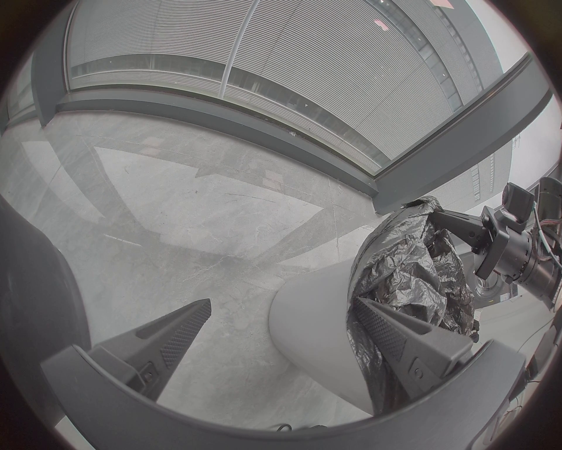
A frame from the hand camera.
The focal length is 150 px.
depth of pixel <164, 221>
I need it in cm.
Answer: Maybe 23.3 cm.
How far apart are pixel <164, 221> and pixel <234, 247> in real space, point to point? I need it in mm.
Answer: Roughly 142 mm in a straight line.
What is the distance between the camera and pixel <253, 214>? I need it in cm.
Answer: Maybe 32.0 cm.
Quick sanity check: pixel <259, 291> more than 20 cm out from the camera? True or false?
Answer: true
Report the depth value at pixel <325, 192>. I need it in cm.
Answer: Estimated at 46.0 cm.
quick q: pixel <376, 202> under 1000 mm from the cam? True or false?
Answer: true
